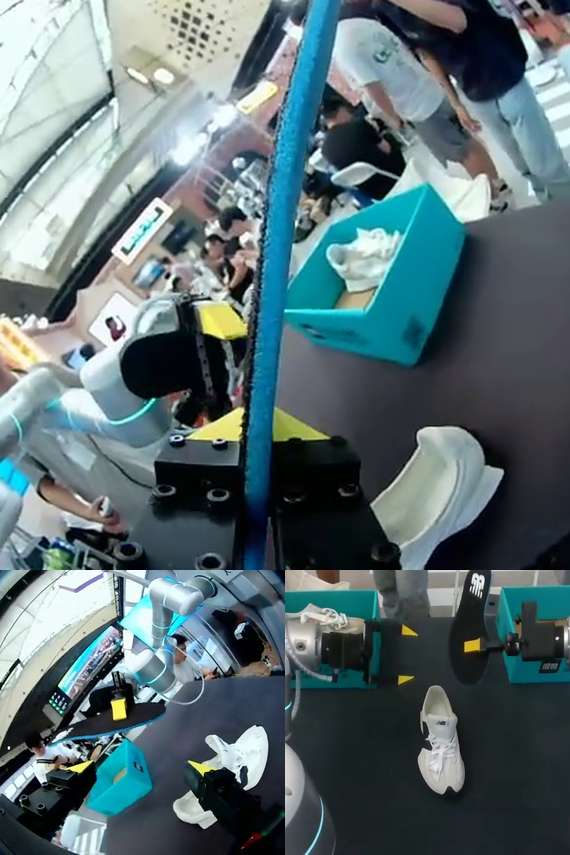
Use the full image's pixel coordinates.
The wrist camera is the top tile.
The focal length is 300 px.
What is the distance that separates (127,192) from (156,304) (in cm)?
706.3

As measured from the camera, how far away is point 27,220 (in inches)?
171.31

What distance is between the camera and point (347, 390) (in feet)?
1.79

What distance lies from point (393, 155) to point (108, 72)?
18.730 ft

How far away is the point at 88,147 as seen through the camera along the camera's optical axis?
16.327 ft

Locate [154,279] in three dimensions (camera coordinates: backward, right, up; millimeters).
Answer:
(-6297, -2915, 131)

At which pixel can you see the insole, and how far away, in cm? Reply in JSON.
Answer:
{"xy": [274, 275], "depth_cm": 6.6}

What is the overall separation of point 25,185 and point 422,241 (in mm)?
6367

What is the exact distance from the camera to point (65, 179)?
489.9 cm

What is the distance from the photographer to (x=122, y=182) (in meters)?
5.72

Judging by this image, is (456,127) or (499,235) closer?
(499,235)

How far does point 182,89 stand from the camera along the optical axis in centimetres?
515.4

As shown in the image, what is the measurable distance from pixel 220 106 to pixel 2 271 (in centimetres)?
579.0

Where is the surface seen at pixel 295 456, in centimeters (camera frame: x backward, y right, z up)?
(-7.3, 0.4, -4.6)

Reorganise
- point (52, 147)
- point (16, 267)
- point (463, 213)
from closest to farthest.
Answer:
point (463, 213), point (52, 147), point (16, 267)

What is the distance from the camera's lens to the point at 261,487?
6.7 cm

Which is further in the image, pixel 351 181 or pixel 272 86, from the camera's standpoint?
pixel 272 86

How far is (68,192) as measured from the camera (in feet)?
16.67
